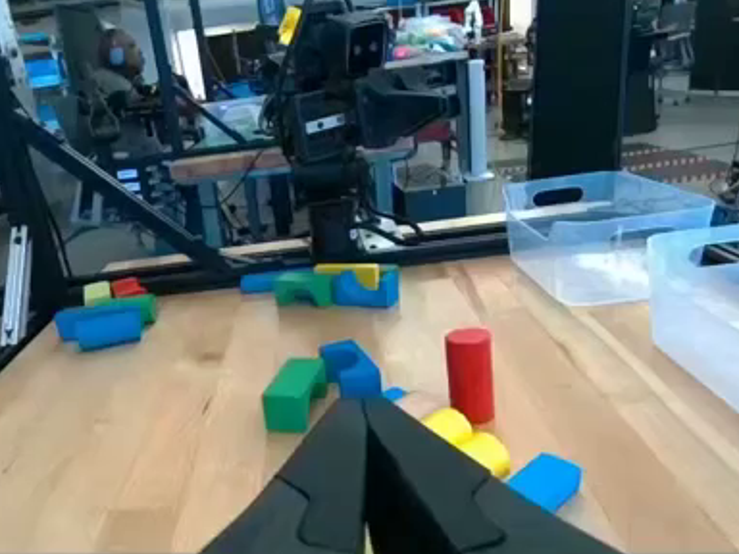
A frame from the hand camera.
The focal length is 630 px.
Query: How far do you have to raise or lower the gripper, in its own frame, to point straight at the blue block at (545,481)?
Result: The TCP, moving up or down in the end effector's frame to center on the blue block at (545,481), needs to go 5.5 in down.
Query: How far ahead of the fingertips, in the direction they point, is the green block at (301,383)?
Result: 12.2 in along the approach axis.
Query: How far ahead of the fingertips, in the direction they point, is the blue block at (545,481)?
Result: 7.5 in along the approach axis.
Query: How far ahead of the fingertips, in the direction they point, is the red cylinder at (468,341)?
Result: 10.8 in along the approach axis.
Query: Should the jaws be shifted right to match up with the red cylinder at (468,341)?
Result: yes
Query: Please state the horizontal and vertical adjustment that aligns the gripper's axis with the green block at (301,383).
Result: In the gripper's own frame, pointing the fingers straight at the green block at (301,383) calls for a shift of 0.2 in left and 5.5 in down.
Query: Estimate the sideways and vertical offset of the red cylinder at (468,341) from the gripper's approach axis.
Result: The gripper should go 4.0 in right and 3.6 in down.
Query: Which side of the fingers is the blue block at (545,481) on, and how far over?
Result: 4.9 in right, roughly.
